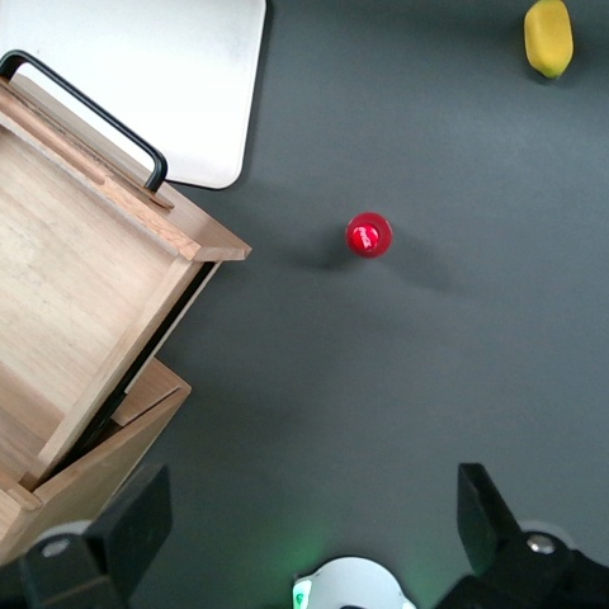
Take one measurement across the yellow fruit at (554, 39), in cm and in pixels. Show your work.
Physical size ~ 5.0 cm
Opposite edges: (525, 39), (571, 39)
Size in the image = 571 - 525 = 46 px
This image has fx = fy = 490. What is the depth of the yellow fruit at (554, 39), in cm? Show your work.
Distance = focal length * physical size / size in the image = 490 * 5.0 / 46 = 53.3 cm
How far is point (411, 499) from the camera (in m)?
0.72
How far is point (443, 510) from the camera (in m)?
0.72
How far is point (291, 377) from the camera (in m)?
0.71
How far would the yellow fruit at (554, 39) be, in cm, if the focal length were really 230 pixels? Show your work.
Distance = focal length * physical size / size in the image = 230 * 5.0 / 46 = 25.0 cm
